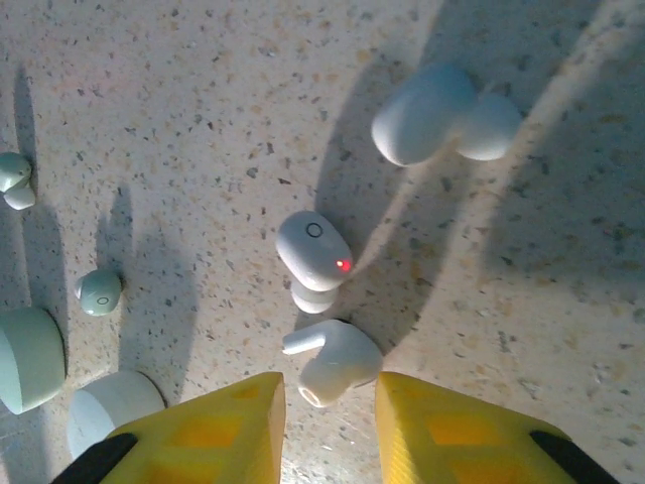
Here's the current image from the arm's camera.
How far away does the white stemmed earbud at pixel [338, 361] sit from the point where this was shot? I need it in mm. Roughly 98 mm.
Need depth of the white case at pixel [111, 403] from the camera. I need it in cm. Roughly 15.6 cm.
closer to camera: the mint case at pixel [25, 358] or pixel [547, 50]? Pixel [547, 50].
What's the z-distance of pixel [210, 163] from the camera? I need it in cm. Roughly 12.5 cm.
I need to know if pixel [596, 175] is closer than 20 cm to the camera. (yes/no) Yes.
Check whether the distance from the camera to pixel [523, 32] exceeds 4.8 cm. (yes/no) Yes.
